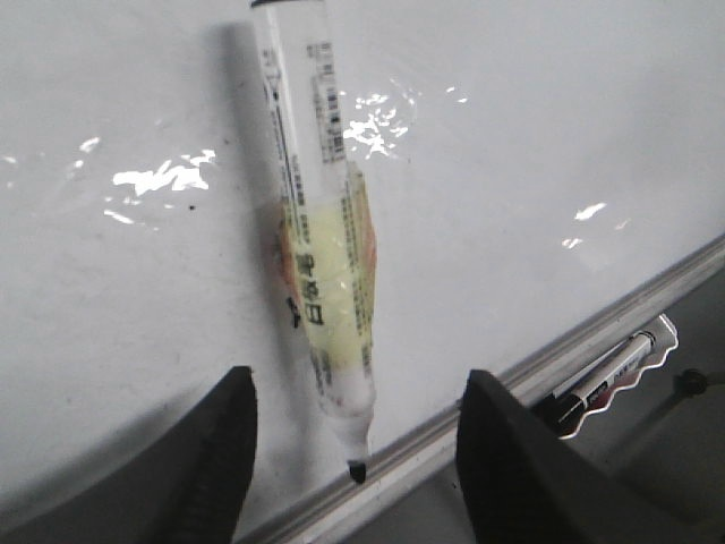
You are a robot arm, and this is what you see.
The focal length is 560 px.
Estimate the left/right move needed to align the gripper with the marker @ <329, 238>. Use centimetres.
left by 0.7
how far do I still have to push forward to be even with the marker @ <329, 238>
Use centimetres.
2.6
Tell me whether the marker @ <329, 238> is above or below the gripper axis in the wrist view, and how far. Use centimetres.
up by 2.8
